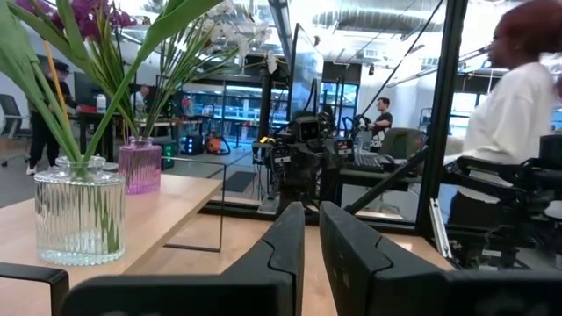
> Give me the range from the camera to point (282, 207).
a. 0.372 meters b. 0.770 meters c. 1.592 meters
b. 0.770 meters
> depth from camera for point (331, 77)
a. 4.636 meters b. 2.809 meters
a. 4.636 meters
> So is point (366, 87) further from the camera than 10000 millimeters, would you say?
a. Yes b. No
b. No
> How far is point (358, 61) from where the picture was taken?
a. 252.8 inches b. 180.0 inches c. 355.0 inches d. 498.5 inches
b. 180.0 inches
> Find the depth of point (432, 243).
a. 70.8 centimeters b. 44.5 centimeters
a. 70.8 centimeters
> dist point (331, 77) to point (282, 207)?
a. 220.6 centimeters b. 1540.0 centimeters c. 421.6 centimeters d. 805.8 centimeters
c. 421.6 centimeters
